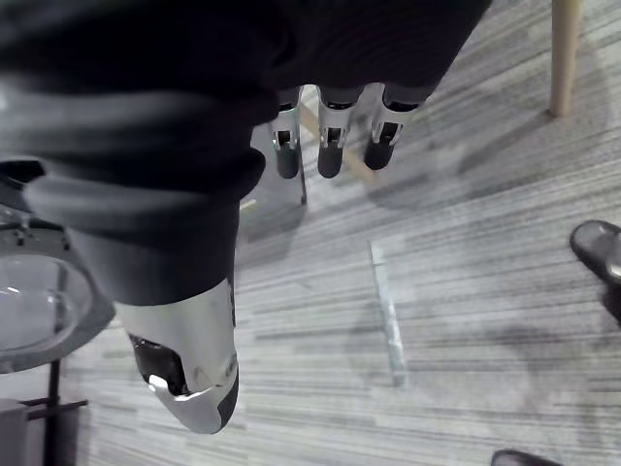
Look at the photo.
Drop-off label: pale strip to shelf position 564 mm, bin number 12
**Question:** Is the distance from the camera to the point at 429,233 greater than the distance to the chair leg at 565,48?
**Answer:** yes

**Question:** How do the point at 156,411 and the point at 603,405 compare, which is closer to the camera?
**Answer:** the point at 603,405

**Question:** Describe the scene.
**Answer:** A robot hand with dark, wrinkled covering and silver-and-black fingertips hangs over a streaked grey floor. A pale strip lies on the floor, with a light wooden leg at the top and dark shoe-like shapes at the right and bottom. A rounded grey rim is partly visible at the left.

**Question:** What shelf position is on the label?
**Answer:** The shelf position is 564 mm.

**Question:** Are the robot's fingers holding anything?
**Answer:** No, the visible fingertips are empty.

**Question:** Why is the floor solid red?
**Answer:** It isn't red; it's streaked grey.

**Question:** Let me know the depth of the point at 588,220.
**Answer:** roughly 45.9 centimetres

